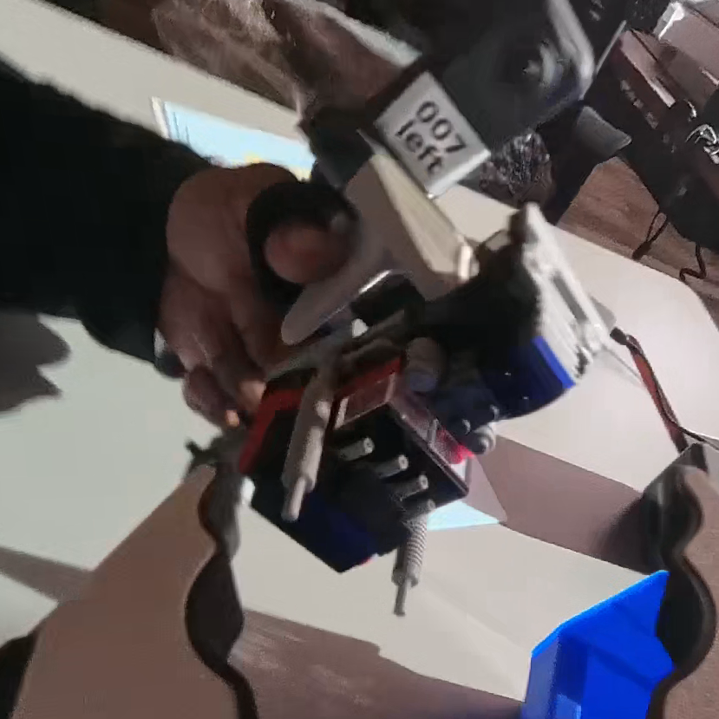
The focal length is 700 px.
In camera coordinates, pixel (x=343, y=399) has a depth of 6.5 inches.
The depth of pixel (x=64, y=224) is 12.2 inches.
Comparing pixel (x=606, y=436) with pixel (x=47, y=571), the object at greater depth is pixel (x=606, y=436).
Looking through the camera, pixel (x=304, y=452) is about 6.0 inches away.
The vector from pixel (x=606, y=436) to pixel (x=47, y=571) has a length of 15.0 inches.
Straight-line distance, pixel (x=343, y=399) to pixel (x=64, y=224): 7.4 inches.
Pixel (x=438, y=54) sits 11.7 inches from the camera.
